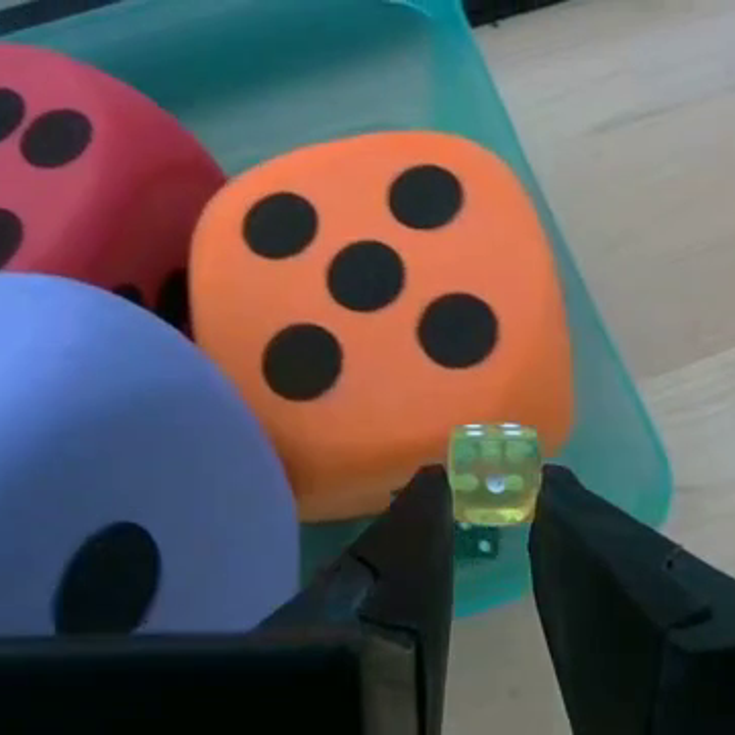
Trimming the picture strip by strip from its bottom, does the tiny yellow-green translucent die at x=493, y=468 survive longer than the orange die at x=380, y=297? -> No.
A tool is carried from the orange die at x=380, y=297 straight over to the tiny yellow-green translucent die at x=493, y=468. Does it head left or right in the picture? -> Right.
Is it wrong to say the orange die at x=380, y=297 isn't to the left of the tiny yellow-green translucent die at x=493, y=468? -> Yes.
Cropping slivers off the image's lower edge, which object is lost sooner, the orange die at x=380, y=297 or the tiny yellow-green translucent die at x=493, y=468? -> The tiny yellow-green translucent die.
